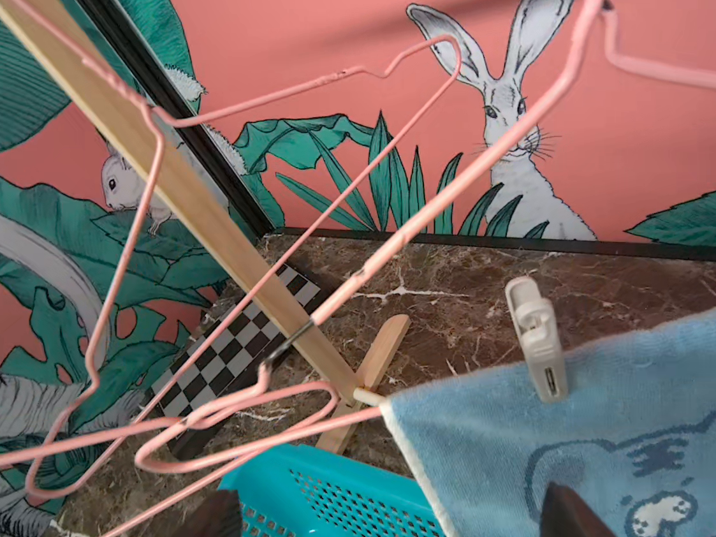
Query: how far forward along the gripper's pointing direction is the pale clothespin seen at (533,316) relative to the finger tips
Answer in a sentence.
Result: The remaining forward travel before the fingers are even with the pale clothespin seen at (533,316) is 7.4 centimetres.
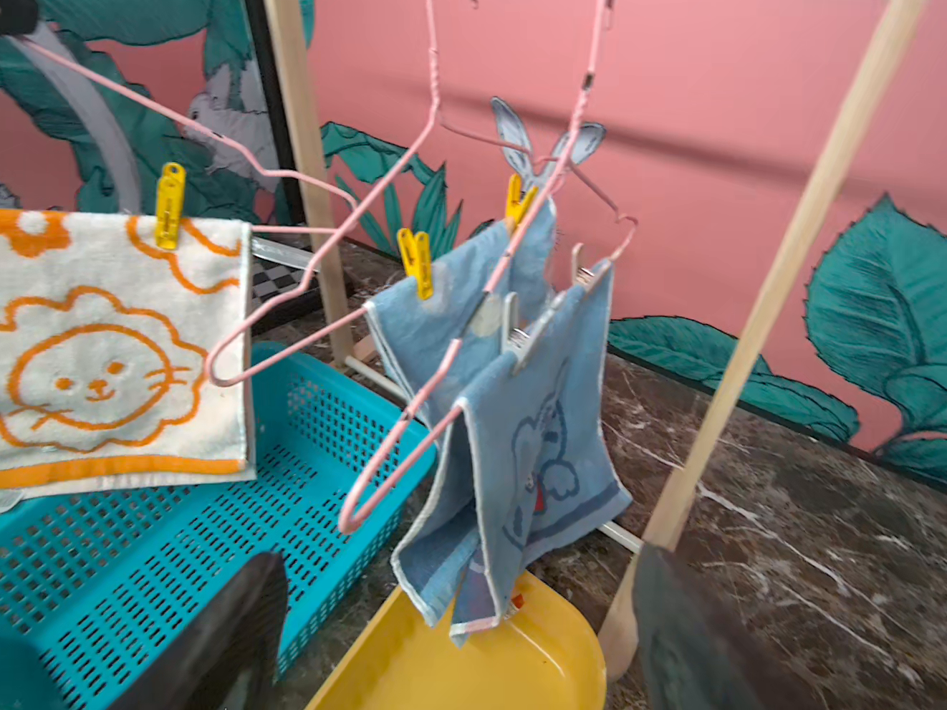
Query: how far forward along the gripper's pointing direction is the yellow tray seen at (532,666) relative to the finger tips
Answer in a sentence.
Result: The remaining forward travel before the fingers are even with the yellow tray seen at (532,666) is 16.5 centimetres.
